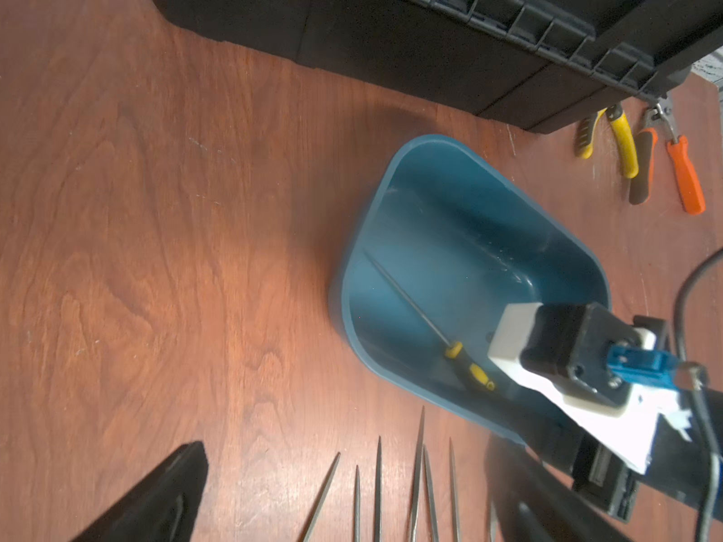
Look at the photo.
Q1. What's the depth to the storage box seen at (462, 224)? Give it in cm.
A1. Estimated at 28.7 cm.

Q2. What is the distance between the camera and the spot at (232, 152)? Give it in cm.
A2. It's 22.3 cm away.

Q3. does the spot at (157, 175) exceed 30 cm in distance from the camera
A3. No

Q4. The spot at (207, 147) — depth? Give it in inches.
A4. Somewhere near 8.5 in.

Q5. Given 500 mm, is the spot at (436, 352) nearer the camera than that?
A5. Yes

